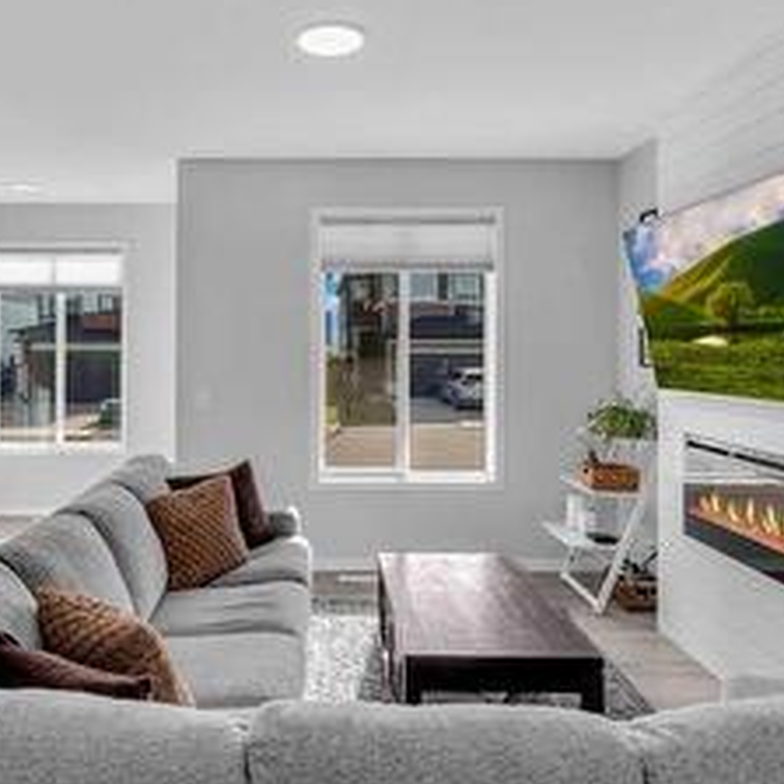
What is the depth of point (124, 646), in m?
2.06
